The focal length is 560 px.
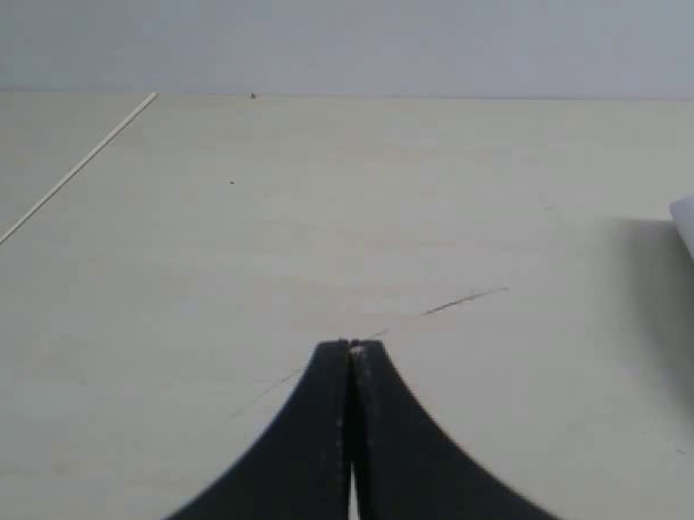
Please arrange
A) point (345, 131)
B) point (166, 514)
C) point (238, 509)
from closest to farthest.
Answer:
point (238, 509)
point (166, 514)
point (345, 131)

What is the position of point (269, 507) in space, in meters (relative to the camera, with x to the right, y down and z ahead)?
(-0.008, 0.027, 0.064)

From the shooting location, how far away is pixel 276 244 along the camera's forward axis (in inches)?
17.08

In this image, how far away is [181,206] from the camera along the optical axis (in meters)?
0.48

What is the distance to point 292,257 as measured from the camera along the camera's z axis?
0.42 metres

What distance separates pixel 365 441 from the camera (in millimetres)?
83

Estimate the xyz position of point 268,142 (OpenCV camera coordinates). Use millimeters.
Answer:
(-79, -119, 564)

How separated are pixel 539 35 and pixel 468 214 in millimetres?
235

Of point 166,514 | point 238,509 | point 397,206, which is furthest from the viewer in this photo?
point 397,206

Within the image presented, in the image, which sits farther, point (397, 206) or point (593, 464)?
point (397, 206)

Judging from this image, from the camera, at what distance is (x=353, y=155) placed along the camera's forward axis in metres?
0.54

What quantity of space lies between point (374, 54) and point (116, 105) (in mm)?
299

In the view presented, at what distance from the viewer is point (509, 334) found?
1.158 ft

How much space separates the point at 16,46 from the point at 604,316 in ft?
2.15

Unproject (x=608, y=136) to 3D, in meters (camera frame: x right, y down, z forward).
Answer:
(0.249, -0.118, 0.542)

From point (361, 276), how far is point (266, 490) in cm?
33.4

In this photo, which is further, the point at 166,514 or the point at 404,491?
the point at 166,514

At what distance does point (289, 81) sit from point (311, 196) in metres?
0.20

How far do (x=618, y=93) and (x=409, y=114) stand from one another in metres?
0.22

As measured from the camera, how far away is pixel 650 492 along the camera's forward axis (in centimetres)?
27.4

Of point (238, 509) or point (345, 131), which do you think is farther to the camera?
point (345, 131)

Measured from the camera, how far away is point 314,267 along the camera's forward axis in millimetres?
411

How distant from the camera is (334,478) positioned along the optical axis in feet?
0.23
